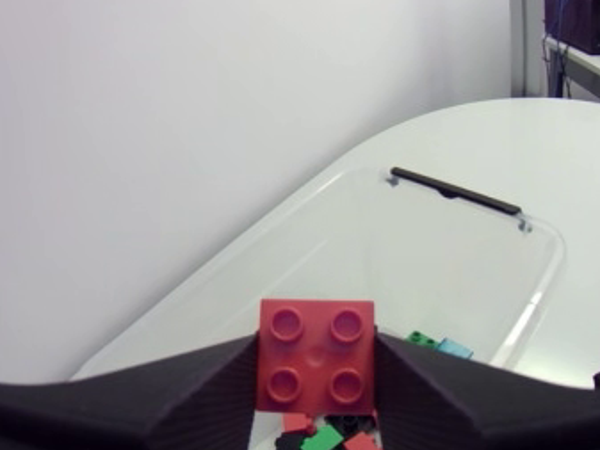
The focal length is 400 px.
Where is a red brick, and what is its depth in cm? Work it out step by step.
Location: (317, 356)
Endpoints: (316, 299), (316, 415)
Size in pixels = 415 - 299 = 116 px
Physical size: about 3.0 cm
Depth = focal length * physical size / size in pixels = 400 * 3.0 / 116 = 10.3 cm
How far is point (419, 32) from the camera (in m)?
0.778
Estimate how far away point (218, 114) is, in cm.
51.2
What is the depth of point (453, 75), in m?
0.940
